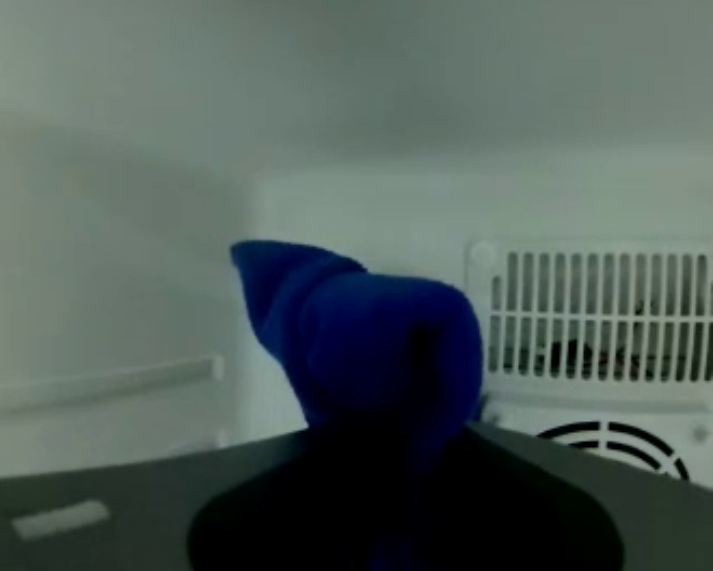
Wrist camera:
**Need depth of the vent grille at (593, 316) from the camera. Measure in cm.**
10 cm

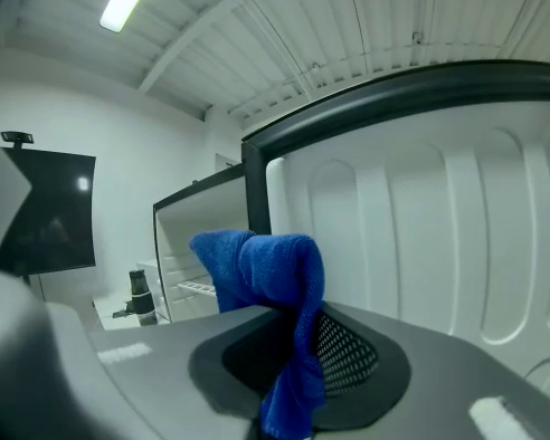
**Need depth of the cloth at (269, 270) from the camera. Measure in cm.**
9 cm

